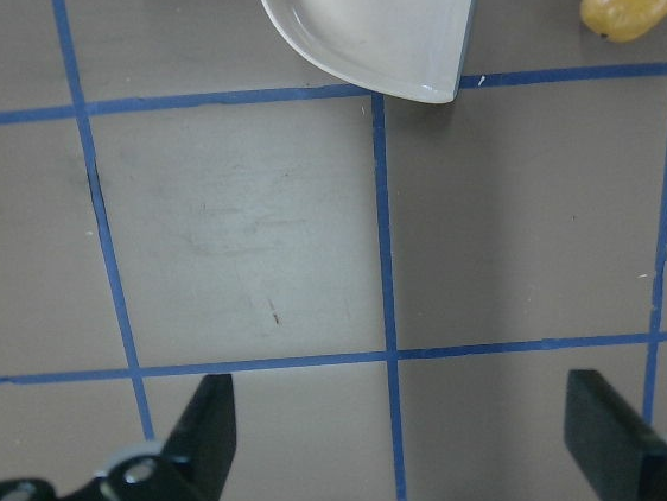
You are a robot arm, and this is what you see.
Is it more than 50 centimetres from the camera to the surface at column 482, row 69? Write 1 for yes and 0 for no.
0
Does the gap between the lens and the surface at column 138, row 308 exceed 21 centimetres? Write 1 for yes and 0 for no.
1
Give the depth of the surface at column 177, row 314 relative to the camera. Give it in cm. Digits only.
50.3
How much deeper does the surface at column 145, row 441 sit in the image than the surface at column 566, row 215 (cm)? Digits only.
8.8
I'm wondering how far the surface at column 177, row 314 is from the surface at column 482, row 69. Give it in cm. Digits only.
33.2
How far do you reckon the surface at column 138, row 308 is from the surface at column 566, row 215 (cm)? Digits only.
38.1
